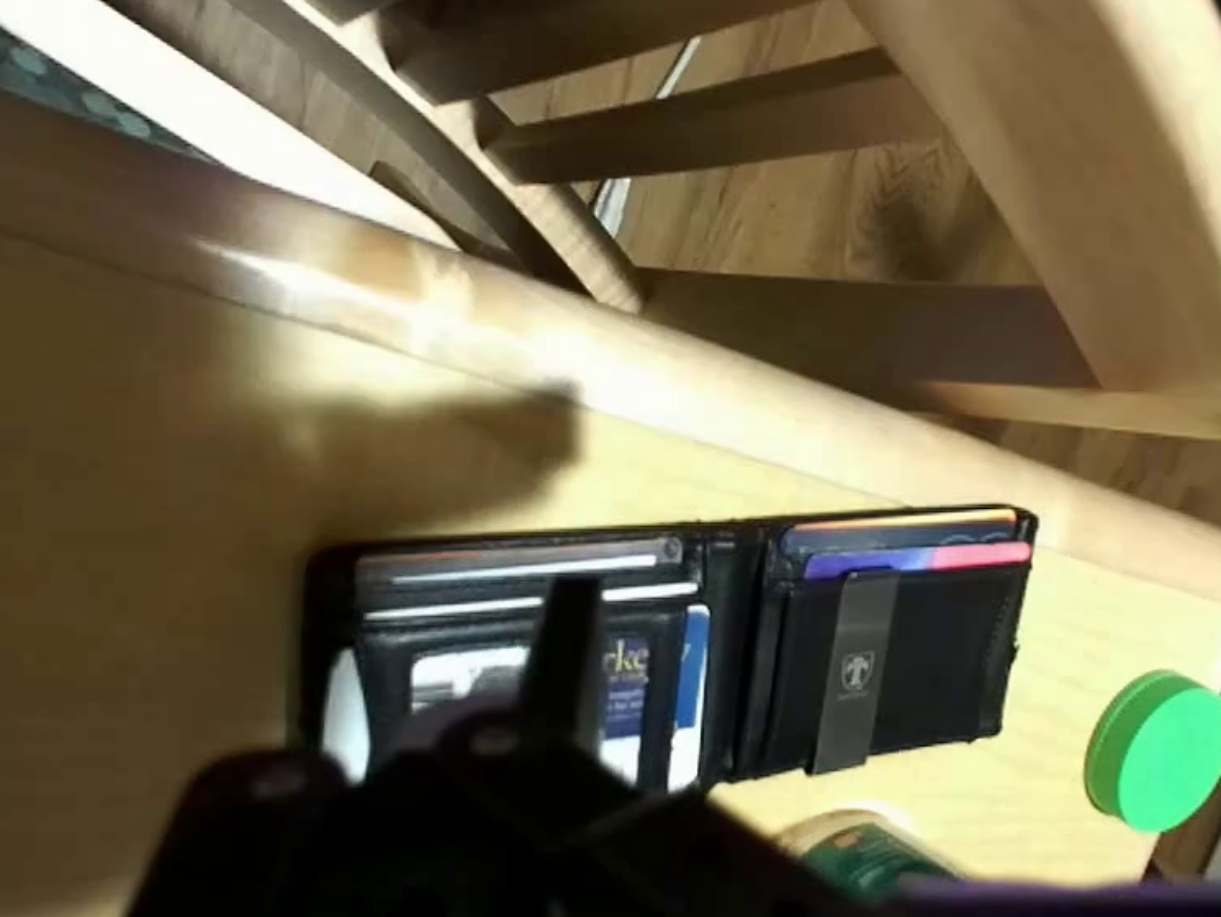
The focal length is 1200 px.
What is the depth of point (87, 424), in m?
0.252
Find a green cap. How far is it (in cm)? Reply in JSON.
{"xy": [1157, 750], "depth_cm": 45.1}
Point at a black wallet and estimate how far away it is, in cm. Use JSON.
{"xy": [937, 660], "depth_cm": 38.8}
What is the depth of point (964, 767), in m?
0.425
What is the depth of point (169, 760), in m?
0.282
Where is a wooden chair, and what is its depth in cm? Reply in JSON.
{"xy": [1084, 136], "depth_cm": 26.0}
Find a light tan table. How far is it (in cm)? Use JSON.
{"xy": [1117, 587], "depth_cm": 43.4}
